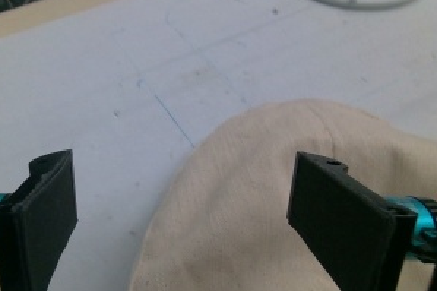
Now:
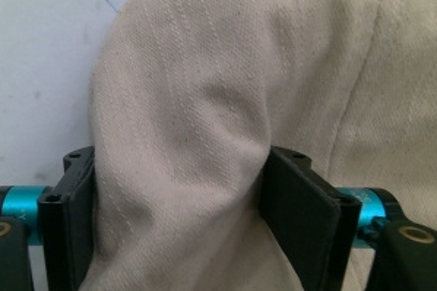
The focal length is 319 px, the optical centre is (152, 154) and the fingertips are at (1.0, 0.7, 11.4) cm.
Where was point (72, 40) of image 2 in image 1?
[162, 156]
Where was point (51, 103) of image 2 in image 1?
[145, 190]
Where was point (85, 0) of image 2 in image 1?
[174, 135]
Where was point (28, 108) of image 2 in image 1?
[130, 191]
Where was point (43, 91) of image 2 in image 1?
[141, 182]
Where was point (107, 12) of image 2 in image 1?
[186, 144]
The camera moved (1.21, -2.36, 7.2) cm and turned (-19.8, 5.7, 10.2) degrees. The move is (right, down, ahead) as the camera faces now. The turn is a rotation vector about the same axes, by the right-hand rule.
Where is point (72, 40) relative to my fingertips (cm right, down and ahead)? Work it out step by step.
In image 1: (162, 156)
Lens distortion: small
Without the rotation = (162, 156) rotated by (19.8, -5.7, -10.2) degrees = (120, 43)
Disparity in x = 120 − 72 = 48 px
Pixels from centre = 120 − 152 = -32 px
Depth = (focal length × move right − pixels from centre × move ahead) / disparity = (319 × 1.21 − (-32) × 7.2) / 48 = (385.99 − (-230.4)) / 48 = 616.39 / 48 = 12.8 cm
Right of the camera = (x − centre x) × depth / focal length = (72 − 152) × 12.8 / 319 = -3.2 cm
Down from the camera = (y − centre y) × depth / focal length = (40 − 154) × 12.8 / 319 = -4.6 cm
From the fingertips = (right, down, depth) − fingertips = (-3.2, -4.6, 12.8) − (1.0, 0.7, 11.4) = (-4.2, -5.3, 1.4) cm
Is that point where the fingertips would close? no
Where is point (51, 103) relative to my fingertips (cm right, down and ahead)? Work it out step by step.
In image 1: (145, 190)
Lens distortion: small
Without the rotation = (145, 190) rotated by (19.8, -5.7, -10.2) degrees = (109, 82)
Disparity in x = 109 − 51 = 58 px
Pixels from centre = 109 − 152 = -43 px
Depth = (focal length × move right − pixels from centre × move ahead) / disparity = (319 × 1.21 − (-43) × 7.2) / 58 = (385.99 − (-309.6)) / 58 = 695.59 / 58 = 12.0 cm
Right of the camera = (x − centre x) × depth / focal length = (51 − 152) × 12.0 / 319 = -3.8 cm
Down from the camera = (y − centre y) × depth / focal length = (103 − 154) × 12.0 / 319 = -1.9 cm
From the fingertips = (right, down, depth) − fingertips = (-3.8, -1.9, 12.0) − (1.0, 0.7, 11.4) = (-4.8, -2.6, 0.6) cm
Is that point where the fingertips would close? no
